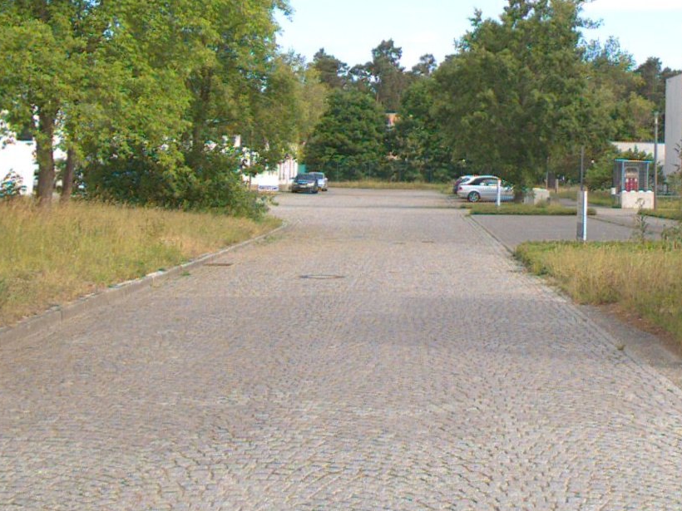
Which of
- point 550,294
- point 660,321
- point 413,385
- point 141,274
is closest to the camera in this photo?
point 413,385

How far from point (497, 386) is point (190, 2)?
2037cm

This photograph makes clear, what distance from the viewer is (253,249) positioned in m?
27.9

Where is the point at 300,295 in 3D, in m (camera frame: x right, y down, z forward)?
(-0.50, 0.48, 17.10)

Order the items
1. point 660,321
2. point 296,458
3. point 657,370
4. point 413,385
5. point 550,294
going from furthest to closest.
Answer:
point 550,294 > point 660,321 > point 657,370 > point 413,385 > point 296,458

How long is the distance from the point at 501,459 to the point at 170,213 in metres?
23.6

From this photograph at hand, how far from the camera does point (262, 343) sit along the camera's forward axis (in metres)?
12.3

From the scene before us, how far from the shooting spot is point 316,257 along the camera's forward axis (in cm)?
2517

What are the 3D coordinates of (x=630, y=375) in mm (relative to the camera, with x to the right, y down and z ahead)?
(2197, 879, 10135)

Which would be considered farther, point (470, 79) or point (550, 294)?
point (470, 79)

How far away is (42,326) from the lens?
554 inches

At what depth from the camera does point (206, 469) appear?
23.6 ft

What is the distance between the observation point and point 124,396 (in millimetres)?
9402

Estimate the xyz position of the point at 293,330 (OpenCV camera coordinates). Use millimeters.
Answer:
(-459, 696, 13302)

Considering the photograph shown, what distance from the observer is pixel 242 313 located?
15.1m

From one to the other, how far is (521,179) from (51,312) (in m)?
52.3

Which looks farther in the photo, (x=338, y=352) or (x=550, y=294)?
(x=550, y=294)

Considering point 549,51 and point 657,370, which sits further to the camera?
point 549,51

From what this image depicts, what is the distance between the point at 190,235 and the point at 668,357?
16.7m

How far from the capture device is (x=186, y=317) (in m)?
14.7

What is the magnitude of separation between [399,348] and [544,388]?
237cm

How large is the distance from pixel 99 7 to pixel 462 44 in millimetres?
39049

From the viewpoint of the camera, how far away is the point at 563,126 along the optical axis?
208ft
